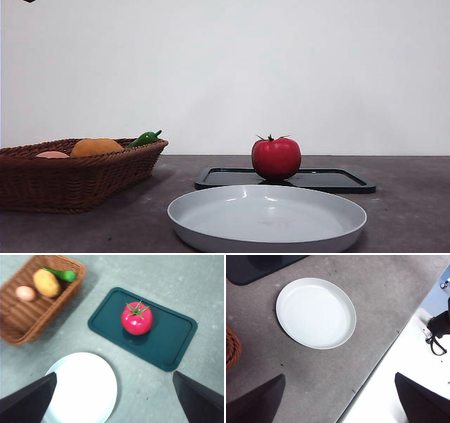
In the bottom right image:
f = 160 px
Is the gripper going to be short of the white plate @ x=316, y=312 even after moving 10cm in the direction it points? -> Yes.
Lateral offset direction of the white plate @ x=316, y=312 relative to the TCP: left or right? -> Left.
